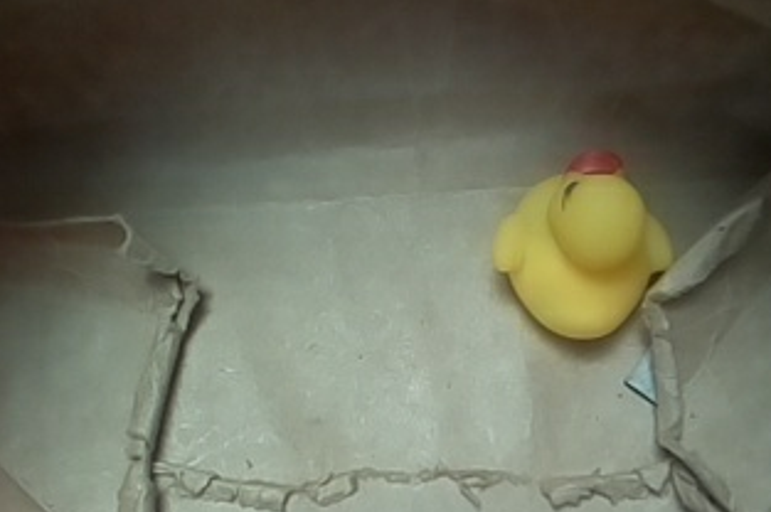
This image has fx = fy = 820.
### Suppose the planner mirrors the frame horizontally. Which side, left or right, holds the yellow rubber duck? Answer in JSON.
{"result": "left"}

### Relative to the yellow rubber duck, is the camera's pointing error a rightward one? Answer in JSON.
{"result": "no"}

